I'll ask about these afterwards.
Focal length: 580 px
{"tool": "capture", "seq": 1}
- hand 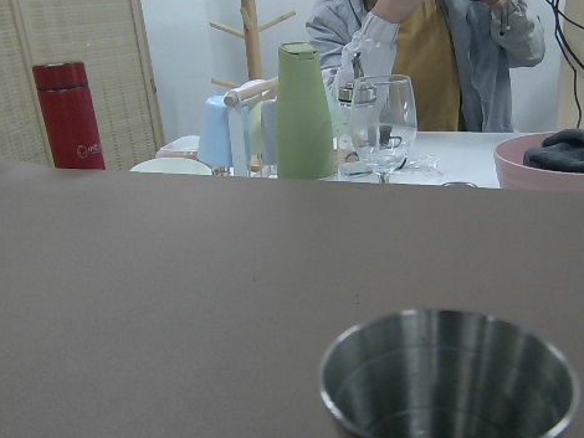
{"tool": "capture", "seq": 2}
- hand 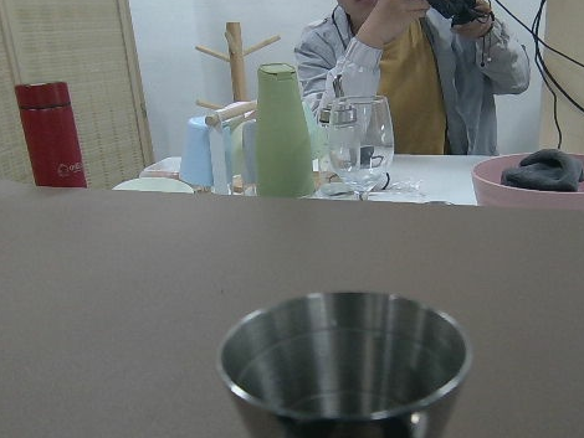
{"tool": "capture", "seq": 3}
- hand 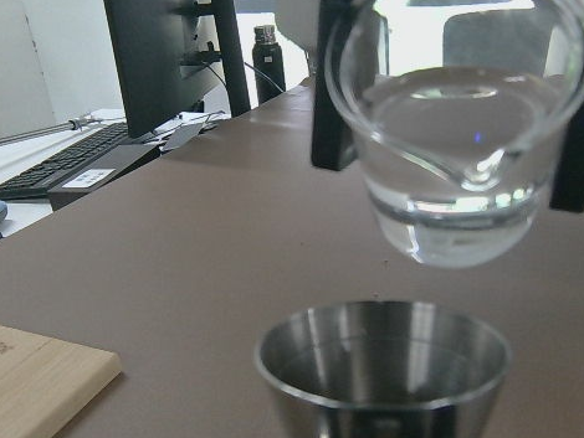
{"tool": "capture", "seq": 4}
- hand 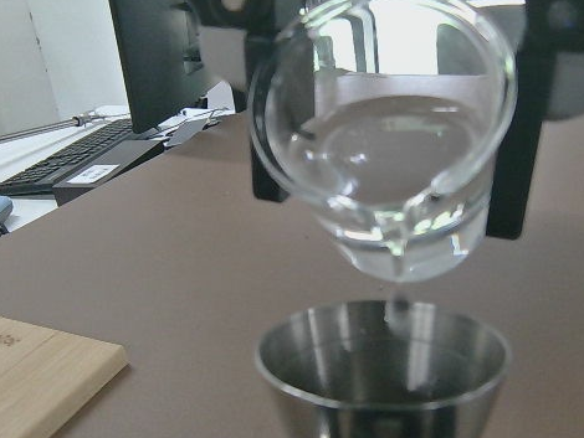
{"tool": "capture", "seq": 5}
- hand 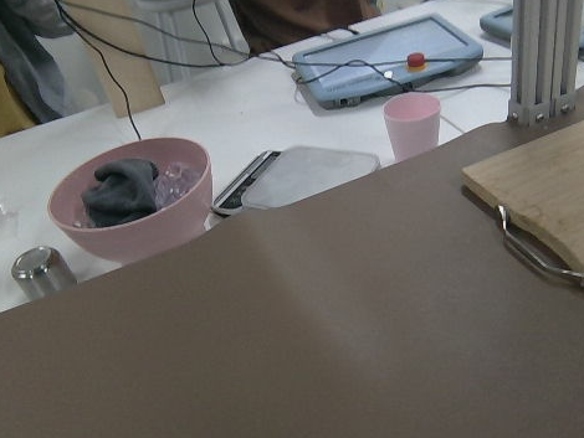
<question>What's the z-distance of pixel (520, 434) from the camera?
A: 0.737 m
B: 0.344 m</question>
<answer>B: 0.344 m</answer>
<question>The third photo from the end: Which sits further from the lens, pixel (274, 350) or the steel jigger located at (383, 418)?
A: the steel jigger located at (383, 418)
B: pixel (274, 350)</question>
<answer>B: pixel (274, 350)</answer>
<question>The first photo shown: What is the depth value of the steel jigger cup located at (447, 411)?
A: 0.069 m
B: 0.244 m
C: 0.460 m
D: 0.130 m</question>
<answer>D: 0.130 m</answer>
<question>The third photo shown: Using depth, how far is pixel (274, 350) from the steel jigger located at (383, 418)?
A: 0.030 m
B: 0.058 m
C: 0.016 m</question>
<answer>B: 0.058 m</answer>
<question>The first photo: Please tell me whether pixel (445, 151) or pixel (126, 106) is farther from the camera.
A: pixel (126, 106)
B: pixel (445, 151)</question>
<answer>A: pixel (126, 106)</answer>
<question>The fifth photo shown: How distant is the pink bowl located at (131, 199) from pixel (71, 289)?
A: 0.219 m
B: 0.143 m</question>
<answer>B: 0.143 m</answer>
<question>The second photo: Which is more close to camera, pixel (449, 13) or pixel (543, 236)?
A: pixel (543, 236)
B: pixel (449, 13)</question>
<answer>A: pixel (543, 236)</answer>
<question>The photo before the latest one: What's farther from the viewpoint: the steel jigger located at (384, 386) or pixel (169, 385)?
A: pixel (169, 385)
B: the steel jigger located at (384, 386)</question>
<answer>A: pixel (169, 385)</answer>
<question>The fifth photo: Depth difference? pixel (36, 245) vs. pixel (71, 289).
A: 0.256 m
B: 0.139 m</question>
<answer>A: 0.256 m</answer>
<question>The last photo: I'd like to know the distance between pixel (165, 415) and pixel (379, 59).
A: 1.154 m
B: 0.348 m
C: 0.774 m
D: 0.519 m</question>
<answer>C: 0.774 m</answer>
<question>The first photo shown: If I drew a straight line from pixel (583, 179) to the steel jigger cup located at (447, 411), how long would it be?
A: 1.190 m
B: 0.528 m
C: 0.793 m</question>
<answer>B: 0.528 m</answer>
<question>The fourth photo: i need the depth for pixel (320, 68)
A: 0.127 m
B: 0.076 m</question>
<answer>A: 0.127 m</answer>
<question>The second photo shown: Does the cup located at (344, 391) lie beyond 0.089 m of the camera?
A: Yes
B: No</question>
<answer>A: Yes</answer>
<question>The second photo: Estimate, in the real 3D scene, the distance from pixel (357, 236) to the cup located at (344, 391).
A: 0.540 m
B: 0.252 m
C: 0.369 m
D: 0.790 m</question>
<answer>C: 0.369 m</answer>
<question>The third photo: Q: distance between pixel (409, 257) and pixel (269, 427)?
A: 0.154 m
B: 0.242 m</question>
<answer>B: 0.242 m</answer>
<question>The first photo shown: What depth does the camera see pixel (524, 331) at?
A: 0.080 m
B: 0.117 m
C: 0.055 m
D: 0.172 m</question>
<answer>B: 0.117 m</answer>
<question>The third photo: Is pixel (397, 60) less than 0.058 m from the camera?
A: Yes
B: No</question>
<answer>B: No</answer>
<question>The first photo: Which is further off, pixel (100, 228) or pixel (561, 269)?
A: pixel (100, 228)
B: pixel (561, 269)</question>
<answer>A: pixel (100, 228)</answer>
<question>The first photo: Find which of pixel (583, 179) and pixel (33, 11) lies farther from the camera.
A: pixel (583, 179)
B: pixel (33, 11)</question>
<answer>B: pixel (33, 11)</answer>
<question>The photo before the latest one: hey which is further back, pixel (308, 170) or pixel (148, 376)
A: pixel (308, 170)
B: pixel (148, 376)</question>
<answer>B: pixel (148, 376)</answer>
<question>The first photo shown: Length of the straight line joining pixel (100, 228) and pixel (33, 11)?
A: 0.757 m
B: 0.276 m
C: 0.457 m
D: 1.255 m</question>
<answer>D: 1.255 m</answer>
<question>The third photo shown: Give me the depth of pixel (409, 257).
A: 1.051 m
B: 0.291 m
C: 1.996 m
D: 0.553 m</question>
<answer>D: 0.553 m</answer>
